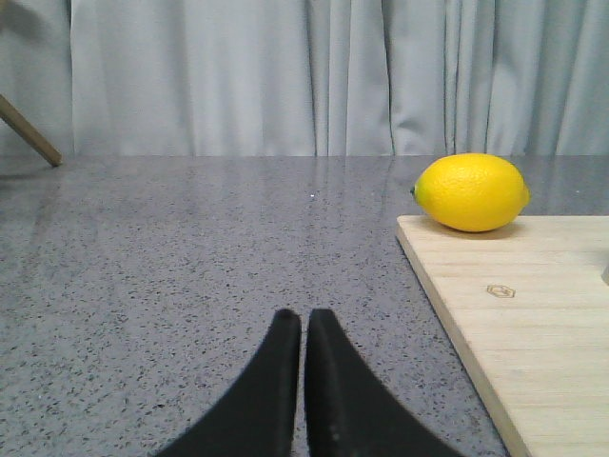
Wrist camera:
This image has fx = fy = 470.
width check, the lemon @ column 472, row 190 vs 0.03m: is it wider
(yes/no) yes
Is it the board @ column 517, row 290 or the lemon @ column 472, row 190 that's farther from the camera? the lemon
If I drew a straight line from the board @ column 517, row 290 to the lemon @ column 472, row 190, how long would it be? 9cm
